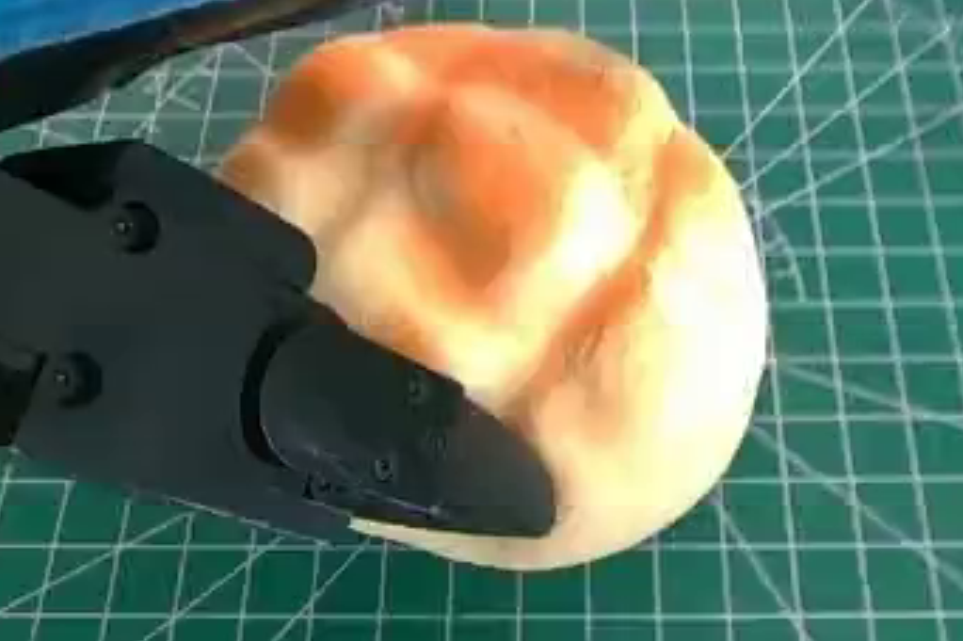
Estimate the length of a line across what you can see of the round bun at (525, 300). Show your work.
True span ≈ 7.2 cm
Opposite edges: (419, 27), (622, 548)
Span in pixels = √((622 - 419)² + (548 - 27)²) = 559 px
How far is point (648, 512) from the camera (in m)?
0.129
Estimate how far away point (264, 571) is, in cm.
15.3
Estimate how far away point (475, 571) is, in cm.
15.2
